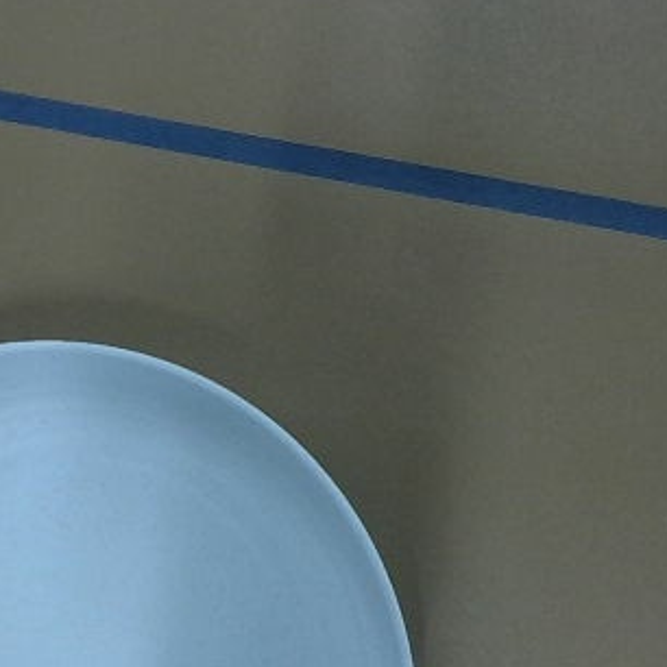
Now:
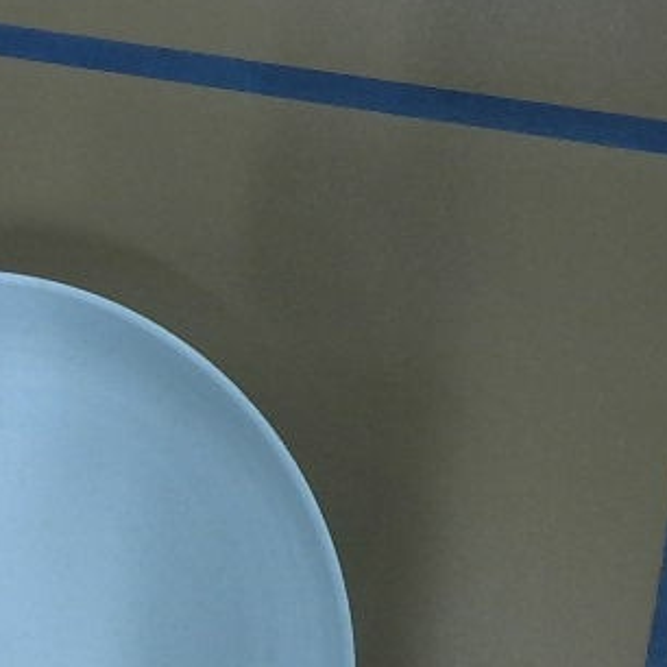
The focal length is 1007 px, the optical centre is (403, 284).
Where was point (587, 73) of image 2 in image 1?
[642, 170]
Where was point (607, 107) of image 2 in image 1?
[660, 203]
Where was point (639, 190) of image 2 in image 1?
out of view
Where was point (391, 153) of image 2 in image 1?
[457, 239]
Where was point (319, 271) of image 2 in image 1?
[387, 347]
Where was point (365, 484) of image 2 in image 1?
[425, 550]
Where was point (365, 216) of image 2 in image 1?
[431, 297]
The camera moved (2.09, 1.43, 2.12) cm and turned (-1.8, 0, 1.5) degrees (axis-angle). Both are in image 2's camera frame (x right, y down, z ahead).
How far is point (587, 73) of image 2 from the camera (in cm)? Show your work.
Match in image 1: (642, 170)
Lens distortion: small
Corrected for the turn = (642, 170) rotated by (1.8, 0, -1.5) degrees = (640, 132)
Parallax in y = 132 - 73 = 59 px
Pixels from centre = 132 - 284 = -152 px
Depth = (focal length * move down - pixels from centre * move ahead) / parallax = (1007 * 1.43 - (-152) * 2.12) / 59 = (1440.01 - (-322.24)) / 59 = 1762.25 / 59 = 29.9 cm
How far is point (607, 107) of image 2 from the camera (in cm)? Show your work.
Match in image 1: (660, 203)
Lens distortion: small
Corrected for the turn = (660, 203) rotated by (1.8, 0, -1.5) degrees = (658, 164)
Parallax in y = 164 - 107 = 57 px
Pixels from centre = 164 - 284 = -120 px
Depth = (focal length * move down - pixels from centre * move ahead) / parallax = (1007 * 1.43 - (-120) * 2.12) / 57 = (1440.01 - (-254.4)) / 57 = 1694.41 / 57 = 29.7 cm
